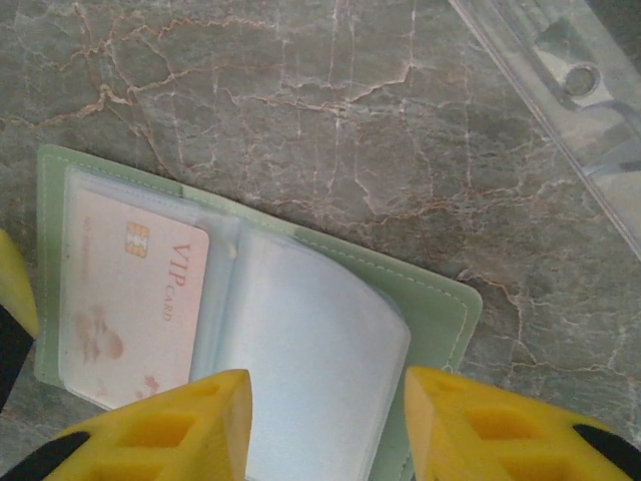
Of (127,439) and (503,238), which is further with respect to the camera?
(503,238)

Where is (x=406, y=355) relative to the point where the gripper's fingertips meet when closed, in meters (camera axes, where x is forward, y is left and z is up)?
(0.027, -0.025, -0.001)

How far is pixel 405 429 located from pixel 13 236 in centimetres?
17.9

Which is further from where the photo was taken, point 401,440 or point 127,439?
point 401,440

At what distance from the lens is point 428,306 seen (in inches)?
4.61

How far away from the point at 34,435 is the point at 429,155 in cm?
23.1

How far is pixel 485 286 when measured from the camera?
111 mm

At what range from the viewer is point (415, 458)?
85 millimetres

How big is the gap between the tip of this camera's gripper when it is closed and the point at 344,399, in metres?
0.04

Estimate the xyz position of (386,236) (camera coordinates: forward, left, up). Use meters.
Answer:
(0.117, -0.018, 0.000)

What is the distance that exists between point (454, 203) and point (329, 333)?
54 millimetres

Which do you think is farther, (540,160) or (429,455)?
(540,160)

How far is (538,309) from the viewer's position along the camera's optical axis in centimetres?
10.8

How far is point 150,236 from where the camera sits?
0.433 ft

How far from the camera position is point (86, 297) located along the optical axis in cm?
14.8

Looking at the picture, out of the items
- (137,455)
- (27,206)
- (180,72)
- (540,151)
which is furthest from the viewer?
(27,206)

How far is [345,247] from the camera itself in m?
0.12

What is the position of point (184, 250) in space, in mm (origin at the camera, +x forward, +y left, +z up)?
(129, 46, -4)

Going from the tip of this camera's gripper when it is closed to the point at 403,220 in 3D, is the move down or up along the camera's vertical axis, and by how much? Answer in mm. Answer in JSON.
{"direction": "up", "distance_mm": 40}

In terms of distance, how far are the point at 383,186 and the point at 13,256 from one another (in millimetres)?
136

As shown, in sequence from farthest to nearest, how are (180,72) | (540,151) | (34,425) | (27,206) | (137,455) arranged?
(34,425), (27,206), (180,72), (540,151), (137,455)

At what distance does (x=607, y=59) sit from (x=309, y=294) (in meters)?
0.10

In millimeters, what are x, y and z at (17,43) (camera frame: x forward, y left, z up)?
(146, 115, 73)

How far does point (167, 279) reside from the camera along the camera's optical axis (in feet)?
0.44

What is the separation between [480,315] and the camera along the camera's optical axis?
4.45 inches

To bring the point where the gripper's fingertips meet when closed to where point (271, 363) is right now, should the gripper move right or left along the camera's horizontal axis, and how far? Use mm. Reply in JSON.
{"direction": "left", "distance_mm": 18}

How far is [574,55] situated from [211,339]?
0.13m
